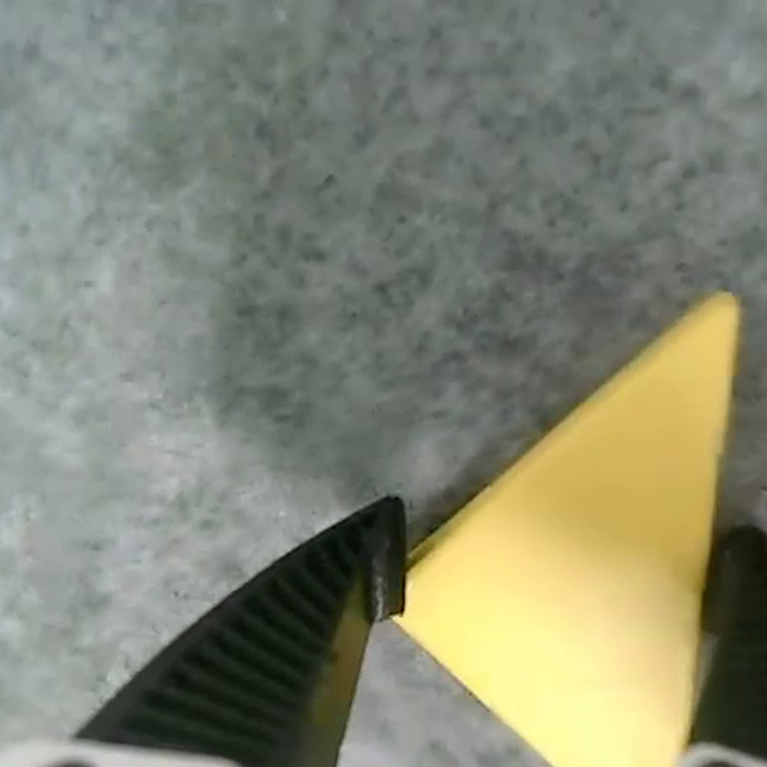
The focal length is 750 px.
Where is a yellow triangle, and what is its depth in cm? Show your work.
Pixel: (554, 594)
Endpoints: (449, 523), (707, 555)
Size in pixels = √((707 − 449)² + (555 − 523)²) = 260 px
True size ≈ 3.7 cm
Depth = focal length × true size ÷ size in pixels = 750 × 3.7 ÷ 260 = 10.7 cm
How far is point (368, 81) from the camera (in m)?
0.098
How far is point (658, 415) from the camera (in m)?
0.102
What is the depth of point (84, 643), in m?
0.135
